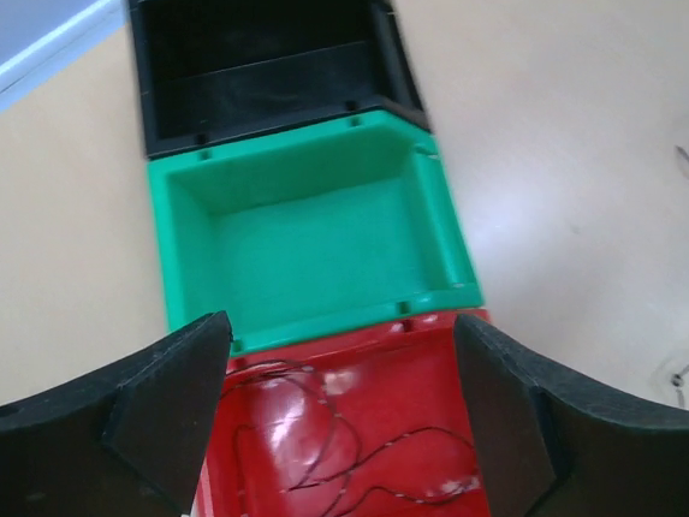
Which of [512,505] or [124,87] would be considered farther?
[124,87]

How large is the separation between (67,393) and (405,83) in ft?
0.95

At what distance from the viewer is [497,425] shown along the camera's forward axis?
103 millimetres

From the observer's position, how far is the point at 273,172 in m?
0.30

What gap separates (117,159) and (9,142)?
8.8cm

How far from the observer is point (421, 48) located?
0.38m

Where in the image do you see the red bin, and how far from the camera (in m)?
(427,384), 0.306 m

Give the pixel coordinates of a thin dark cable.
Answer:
[322,455]

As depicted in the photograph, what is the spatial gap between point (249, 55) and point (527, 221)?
0.24 m

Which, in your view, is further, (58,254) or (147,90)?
(58,254)

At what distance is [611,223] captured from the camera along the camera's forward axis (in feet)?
1.09

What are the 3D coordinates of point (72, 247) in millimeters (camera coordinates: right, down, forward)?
(-197, -8, 345)

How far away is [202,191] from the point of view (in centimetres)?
29.9

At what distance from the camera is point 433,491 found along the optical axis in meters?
0.29

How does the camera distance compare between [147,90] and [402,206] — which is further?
[402,206]

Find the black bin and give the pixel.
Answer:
(266, 59)

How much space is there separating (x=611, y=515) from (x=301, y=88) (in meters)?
0.36

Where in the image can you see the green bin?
(309,233)

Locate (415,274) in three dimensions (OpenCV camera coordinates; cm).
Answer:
(5.0, 1.1, 32.7)

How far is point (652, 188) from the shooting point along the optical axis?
0.34 metres

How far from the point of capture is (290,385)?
0.31 m
